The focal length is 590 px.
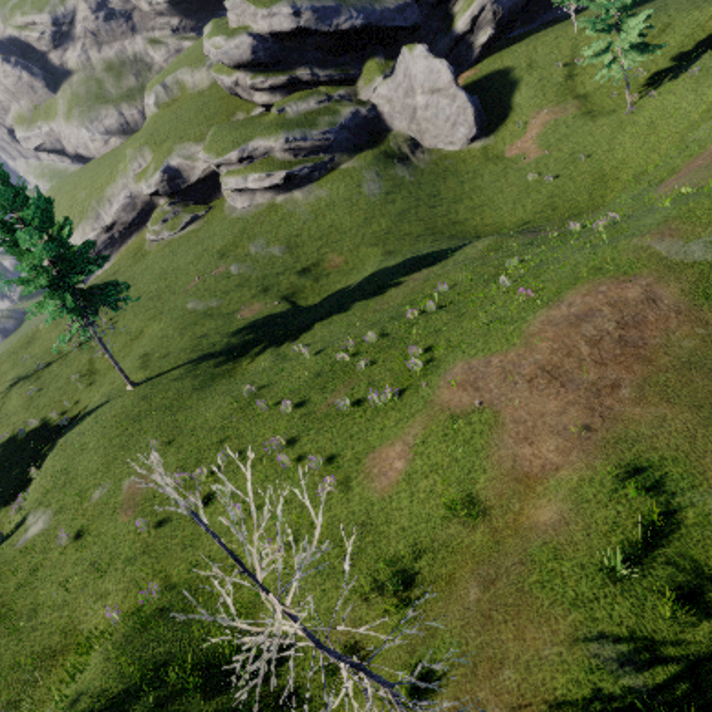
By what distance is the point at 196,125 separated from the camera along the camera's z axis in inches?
2146

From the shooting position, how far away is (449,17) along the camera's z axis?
175 feet

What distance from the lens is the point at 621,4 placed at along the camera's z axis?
36.3 metres

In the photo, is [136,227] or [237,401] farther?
[136,227]

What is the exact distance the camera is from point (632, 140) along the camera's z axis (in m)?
38.9

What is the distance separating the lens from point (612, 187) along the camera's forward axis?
37393mm

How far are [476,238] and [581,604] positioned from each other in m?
28.7

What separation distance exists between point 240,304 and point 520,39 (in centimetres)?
3769

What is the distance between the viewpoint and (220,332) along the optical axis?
116 feet

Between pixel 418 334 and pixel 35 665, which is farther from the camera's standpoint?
pixel 418 334

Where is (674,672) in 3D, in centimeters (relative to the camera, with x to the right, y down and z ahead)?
(529, 535, 1116)

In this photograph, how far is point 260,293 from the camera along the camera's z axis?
127ft

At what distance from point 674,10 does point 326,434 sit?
146 feet

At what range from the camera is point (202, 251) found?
46.3 meters

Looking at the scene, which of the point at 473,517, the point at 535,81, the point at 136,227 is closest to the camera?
the point at 473,517

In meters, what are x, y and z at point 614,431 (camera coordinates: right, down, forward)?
(6.37, 1.84, 16.02)

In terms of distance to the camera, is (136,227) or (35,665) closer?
(35,665)

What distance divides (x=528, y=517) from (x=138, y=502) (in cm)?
1486

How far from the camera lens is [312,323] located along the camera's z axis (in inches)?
1290

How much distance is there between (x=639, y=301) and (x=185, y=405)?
19.7 meters

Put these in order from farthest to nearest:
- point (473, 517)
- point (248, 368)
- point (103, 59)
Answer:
point (103, 59) → point (248, 368) → point (473, 517)

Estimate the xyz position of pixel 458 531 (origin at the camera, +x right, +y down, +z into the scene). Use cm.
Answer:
(253, 454, 1609)

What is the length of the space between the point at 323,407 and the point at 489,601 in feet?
36.7
